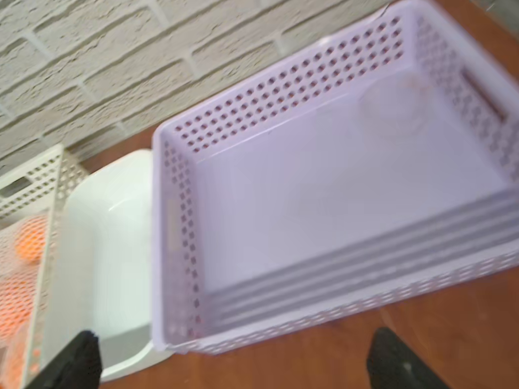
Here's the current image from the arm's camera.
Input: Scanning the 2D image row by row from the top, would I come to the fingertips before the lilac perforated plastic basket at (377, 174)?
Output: No.
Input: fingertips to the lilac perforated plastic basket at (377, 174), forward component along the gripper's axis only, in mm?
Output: 251mm.
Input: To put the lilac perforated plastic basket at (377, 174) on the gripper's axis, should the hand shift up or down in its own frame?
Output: Down.
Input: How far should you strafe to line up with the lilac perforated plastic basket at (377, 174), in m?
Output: Right: 0.148m.
